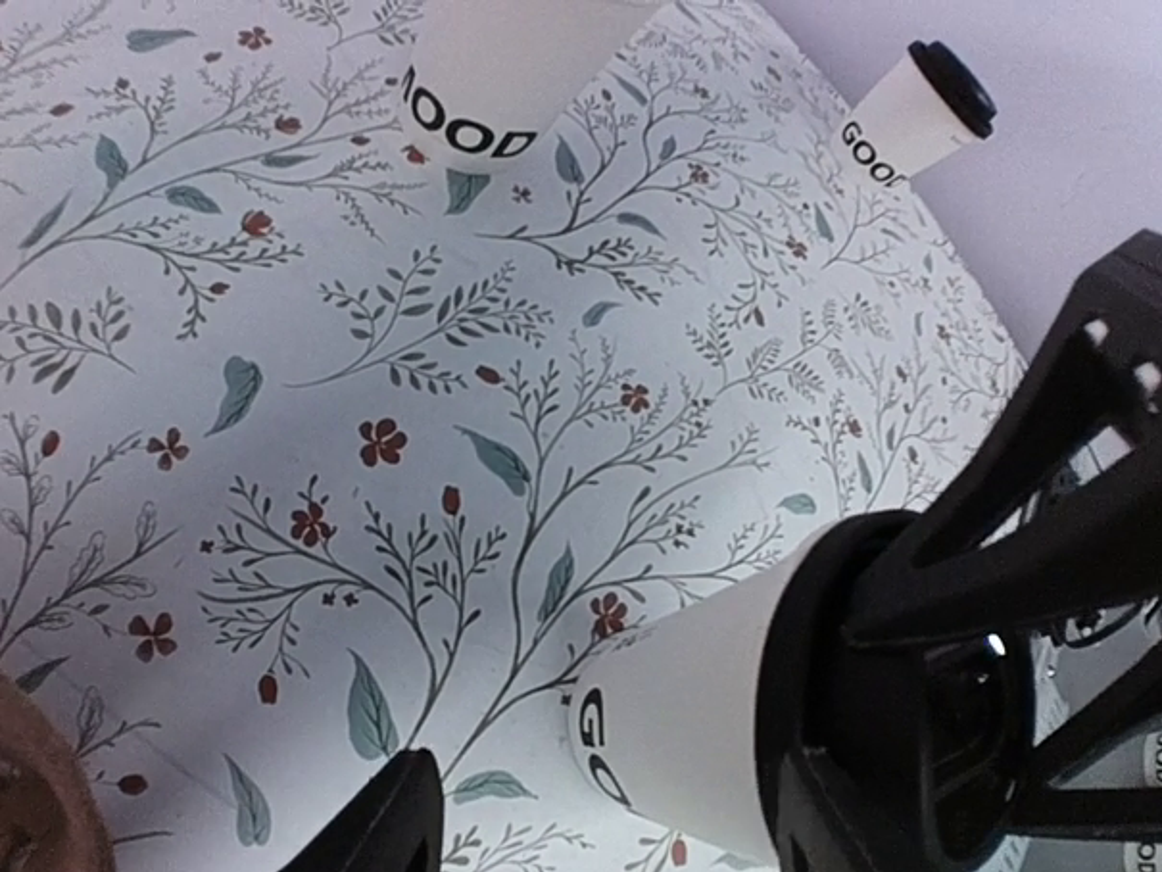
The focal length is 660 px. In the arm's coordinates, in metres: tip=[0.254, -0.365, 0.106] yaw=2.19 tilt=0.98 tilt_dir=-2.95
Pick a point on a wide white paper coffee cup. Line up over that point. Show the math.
Wide white paper coffee cup: at (673, 740)
Going straight down, the gripper lands at: (429, 749)
Error right in the image ≈ 0.033 m
Error up in the image ≈ 0.006 m
Image right, in the arm's axes = (cos(yaw), sin(yaw)) = (cos(2.19), sin(2.19)) = (-0.580, 0.814)
Image up, in the arm's axes = (-sin(yaw), cos(yaw)) = (-0.814, -0.580)
Move = error right × image right + error up × image up = 0.033 × (-0.580, 0.814) + 0.006 × (-0.814, -0.580) = (-0.024, 0.023) m
Target = tip + move = (0.254, -0.365) + (-0.024, 0.023) = (0.230, -0.342) m
Length of the move = √((-0.024)² + 0.023²) = 0.033 m
Already lined up (within 0.02 m)? 0.033 ≥ 0.02, so no
